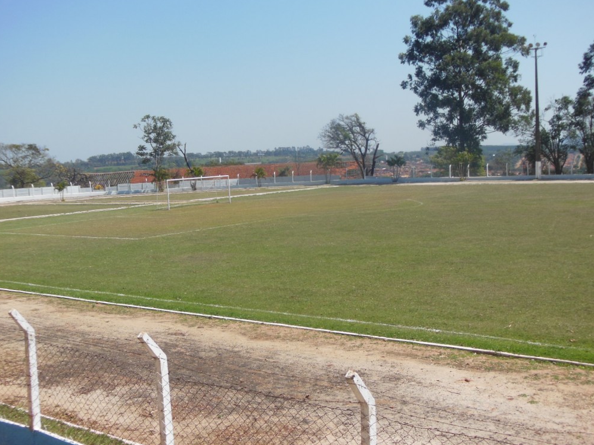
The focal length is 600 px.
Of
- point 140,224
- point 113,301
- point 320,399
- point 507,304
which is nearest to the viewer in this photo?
point 320,399

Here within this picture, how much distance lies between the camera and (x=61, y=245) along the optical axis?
2313cm

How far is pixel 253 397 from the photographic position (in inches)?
270

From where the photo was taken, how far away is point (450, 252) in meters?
15.8

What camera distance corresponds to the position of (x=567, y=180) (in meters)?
49.2

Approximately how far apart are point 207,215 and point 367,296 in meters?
23.5

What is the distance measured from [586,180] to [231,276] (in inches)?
1612

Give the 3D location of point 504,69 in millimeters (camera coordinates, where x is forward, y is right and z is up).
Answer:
(66003, 22802, 16787)

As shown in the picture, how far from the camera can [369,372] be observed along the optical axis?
7.50m

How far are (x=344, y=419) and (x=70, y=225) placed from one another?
28.8m

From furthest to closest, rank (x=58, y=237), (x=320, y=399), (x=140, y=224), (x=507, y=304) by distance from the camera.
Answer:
(x=140, y=224) > (x=58, y=237) > (x=507, y=304) > (x=320, y=399)

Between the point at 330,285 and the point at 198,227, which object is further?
the point at 198,227

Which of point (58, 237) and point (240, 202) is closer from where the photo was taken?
point (58, 237)

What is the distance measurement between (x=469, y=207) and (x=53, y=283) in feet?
64.7

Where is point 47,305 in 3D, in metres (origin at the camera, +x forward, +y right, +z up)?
(12.46, -5.15, -1.73)

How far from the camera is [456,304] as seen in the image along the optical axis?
10668 millimetres

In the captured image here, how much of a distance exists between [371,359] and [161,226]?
21.9 m

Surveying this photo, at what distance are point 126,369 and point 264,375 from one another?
1.92 m

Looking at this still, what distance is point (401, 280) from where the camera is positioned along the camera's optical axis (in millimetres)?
12850

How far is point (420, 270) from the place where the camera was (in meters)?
13.7

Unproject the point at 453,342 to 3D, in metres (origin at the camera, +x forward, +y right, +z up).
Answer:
(8.53, 2.22, -1.71)

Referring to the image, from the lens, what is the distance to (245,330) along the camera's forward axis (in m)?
9.87
